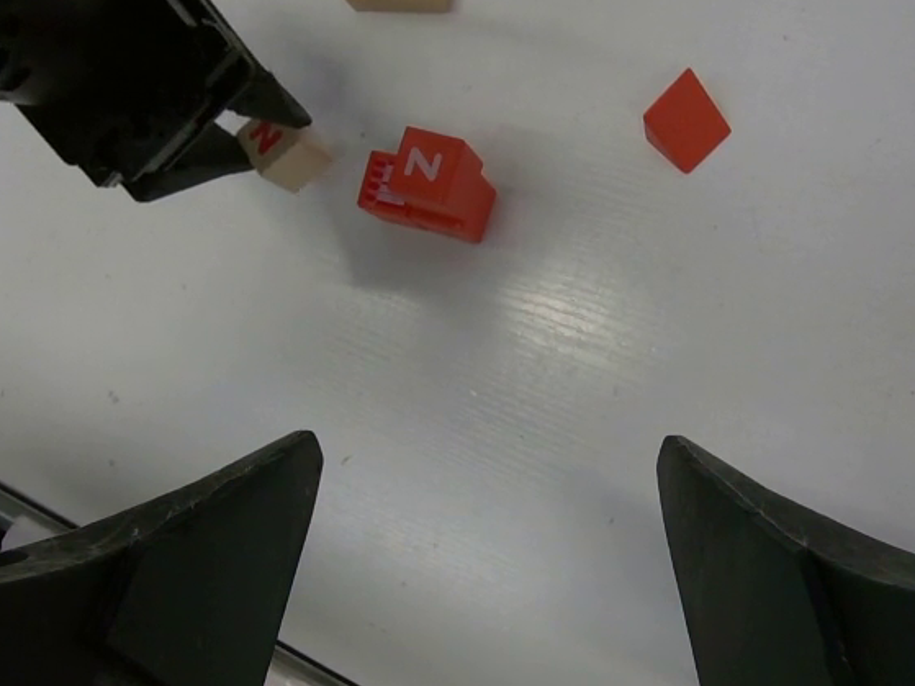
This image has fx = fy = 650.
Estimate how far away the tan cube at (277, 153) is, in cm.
33.0
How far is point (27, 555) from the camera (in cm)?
7.7
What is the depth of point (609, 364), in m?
0.315
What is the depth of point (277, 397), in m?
0.363
